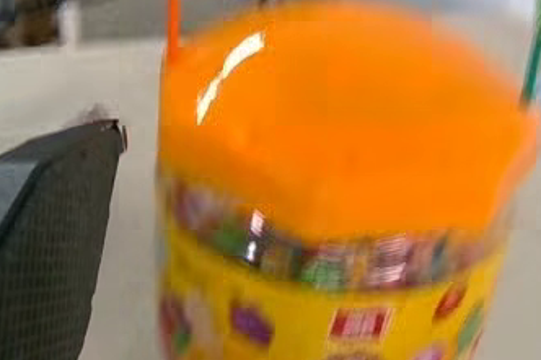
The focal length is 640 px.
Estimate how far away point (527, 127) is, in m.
0.200
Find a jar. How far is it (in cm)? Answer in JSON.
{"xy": [347, 152], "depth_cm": 18.5}
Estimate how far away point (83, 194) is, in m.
0.085
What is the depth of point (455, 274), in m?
0.199
